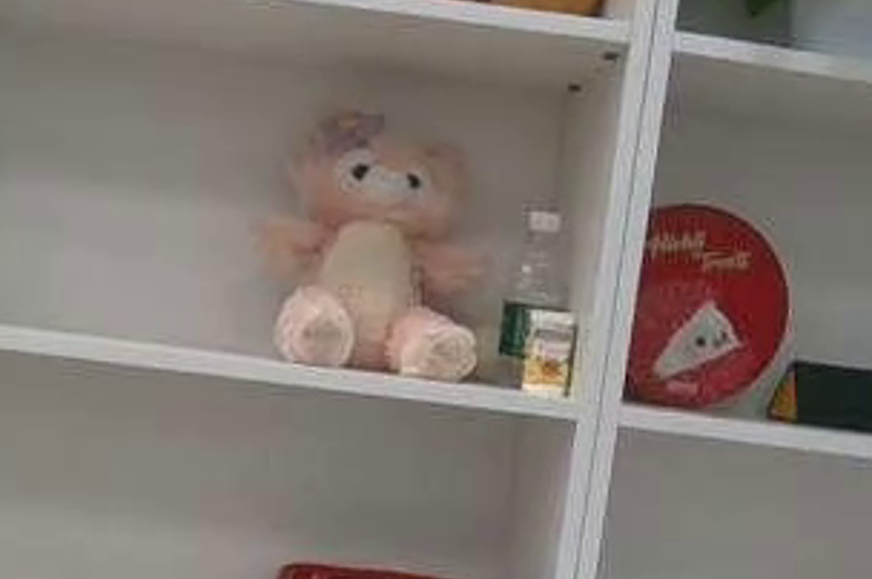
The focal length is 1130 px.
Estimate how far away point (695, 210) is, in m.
1.193
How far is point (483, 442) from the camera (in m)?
1.279
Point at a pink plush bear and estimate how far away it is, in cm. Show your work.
Position in the image: (368, 256)
Endpoints: (261, 234), (479, 253)
Size in the image = √((479 − 261)² + (253 − 234)²) = 219 px
True size ≈ 22.4 cm
Depth = focal length × true size / size in the image = 1130 × 22.4 / 219 = 115.6 cm
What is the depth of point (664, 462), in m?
1.290
